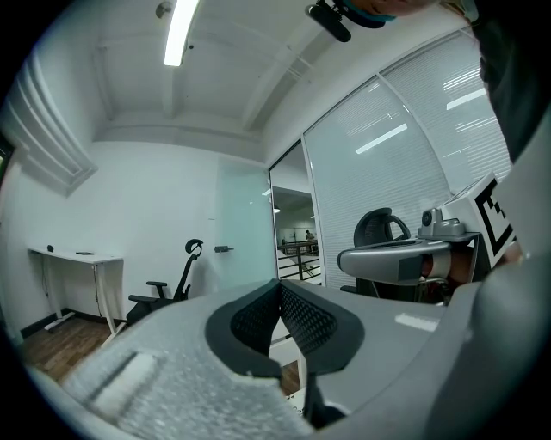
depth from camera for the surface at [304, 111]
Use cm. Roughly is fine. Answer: 150 centimetres
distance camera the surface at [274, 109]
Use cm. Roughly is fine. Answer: 213 centimetres
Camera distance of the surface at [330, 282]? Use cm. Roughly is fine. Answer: 109 centimetres
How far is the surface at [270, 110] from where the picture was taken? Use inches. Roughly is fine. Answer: 84 inches
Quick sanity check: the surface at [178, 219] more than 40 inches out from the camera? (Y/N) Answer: Y
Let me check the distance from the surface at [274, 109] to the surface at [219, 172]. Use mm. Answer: 1699 millimetres
